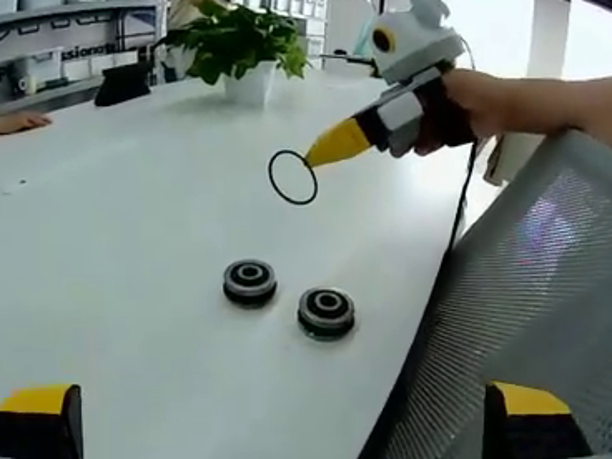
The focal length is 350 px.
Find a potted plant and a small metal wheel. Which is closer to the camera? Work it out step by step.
Potted plant: pixel (238, 42), depth ~ 81.7 cm
Small metal wheel: pixel (248, 283), depth ~ 27.3 cm
Compare the depths: 27.3 < 81.7
Answer: small metal wheel
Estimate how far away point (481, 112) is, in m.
0.272
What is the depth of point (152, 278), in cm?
29.5
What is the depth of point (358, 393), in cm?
21.1
